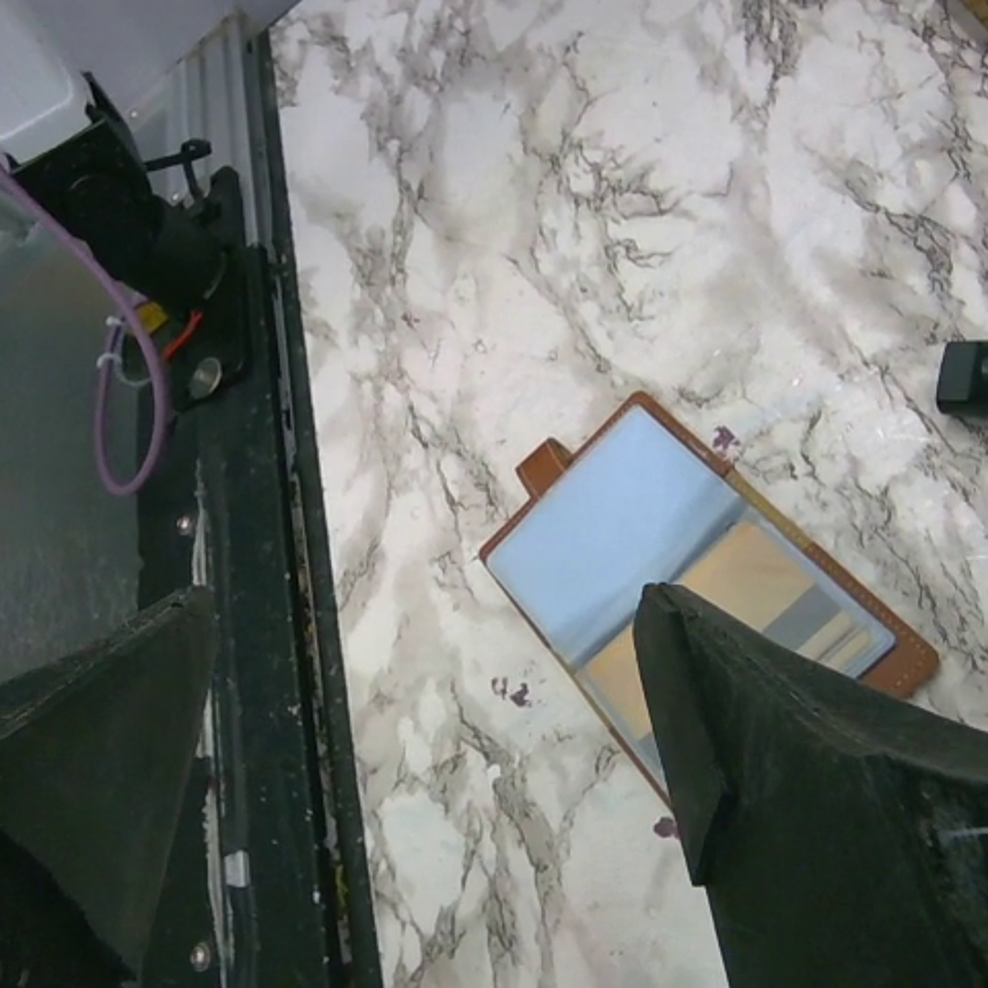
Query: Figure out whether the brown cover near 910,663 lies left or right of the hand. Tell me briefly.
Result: Right, judging by the image.
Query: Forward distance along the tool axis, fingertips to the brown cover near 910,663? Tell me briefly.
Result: 5 centimeters along the approach axis.
